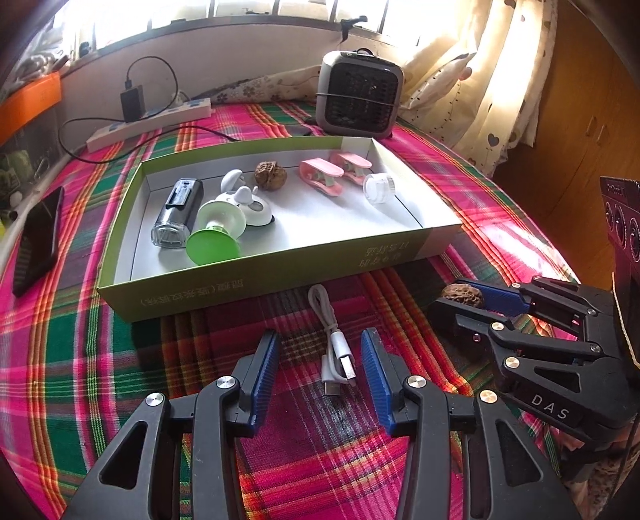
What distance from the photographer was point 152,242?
6.04 inches

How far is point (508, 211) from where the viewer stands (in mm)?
283

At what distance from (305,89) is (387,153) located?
1.120 feet

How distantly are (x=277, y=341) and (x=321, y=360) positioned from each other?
0.028 metres

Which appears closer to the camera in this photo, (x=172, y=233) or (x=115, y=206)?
(x=172, y=233)

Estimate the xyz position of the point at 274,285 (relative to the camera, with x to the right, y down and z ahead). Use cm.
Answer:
(-2.6, 0.7, 13.7)

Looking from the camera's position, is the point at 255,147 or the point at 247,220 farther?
the point at 255,147

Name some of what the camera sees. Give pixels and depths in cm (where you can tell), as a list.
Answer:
- green box [256, 280]: 12.8 cm
- white cable [335, 352]

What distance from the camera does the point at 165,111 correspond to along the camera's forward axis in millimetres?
310

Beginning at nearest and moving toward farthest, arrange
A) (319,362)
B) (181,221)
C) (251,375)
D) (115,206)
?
(251,375)
(319,362)
(181,221)
(115,206)

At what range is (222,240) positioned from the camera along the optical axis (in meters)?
0.128

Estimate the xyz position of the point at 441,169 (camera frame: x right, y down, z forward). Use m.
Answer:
(0.183, -0.154, 0.316)

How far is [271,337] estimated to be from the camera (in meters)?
0.109

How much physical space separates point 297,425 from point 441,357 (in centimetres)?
9.4

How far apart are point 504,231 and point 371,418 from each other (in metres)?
0.276

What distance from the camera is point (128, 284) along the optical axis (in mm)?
93

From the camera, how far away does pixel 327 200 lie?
0.689 ft

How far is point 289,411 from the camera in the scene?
10.6cm
